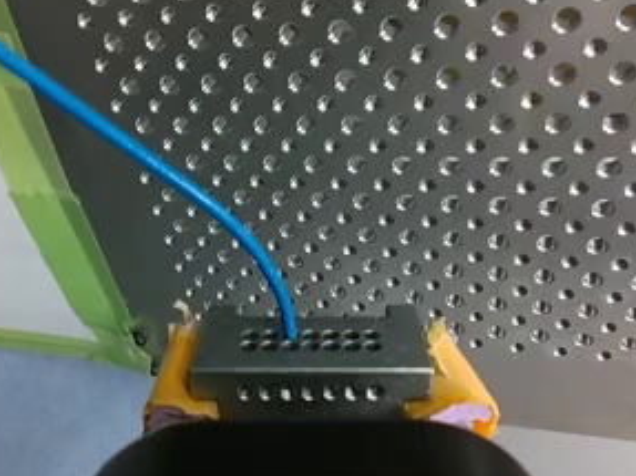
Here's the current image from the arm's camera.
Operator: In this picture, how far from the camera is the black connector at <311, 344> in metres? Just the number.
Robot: 0.130
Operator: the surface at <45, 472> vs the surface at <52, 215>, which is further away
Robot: surface at <45, 472>
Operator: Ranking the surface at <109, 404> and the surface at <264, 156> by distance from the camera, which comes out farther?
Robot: surface at <109, 404>
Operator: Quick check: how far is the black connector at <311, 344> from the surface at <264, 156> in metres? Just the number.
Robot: 0.187
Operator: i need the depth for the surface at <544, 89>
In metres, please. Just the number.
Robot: 0.252
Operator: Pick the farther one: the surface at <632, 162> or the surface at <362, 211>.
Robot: surface at <362, 211>
